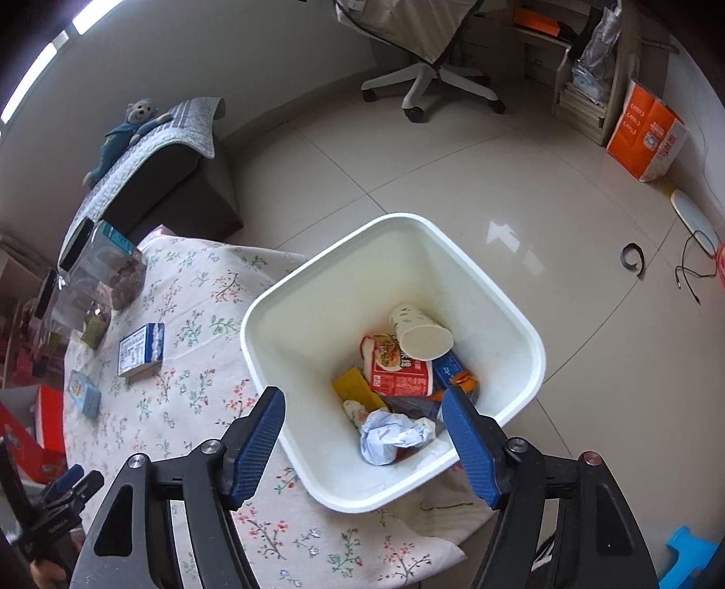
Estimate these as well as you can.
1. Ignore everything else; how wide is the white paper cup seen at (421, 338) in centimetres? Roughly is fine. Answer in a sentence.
The real width of the white paper cup seen at (421, 338) is roughly 6 centimeters.
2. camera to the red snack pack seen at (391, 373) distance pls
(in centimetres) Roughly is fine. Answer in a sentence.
The image puts the red snack pack seen at (391, 373) at a depth of 38 centimeters.
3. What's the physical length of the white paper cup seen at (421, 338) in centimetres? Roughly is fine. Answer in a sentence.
The longest measurement of the white paper cup seen at (421, 338) is around 9 centimeters.
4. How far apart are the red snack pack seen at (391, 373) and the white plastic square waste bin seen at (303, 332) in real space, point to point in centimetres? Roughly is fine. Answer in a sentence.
A straight line from the red snack pack seen at (391, 373) to the white plastic square waste bin seen at (303, 332) would be 13 centimeters long.
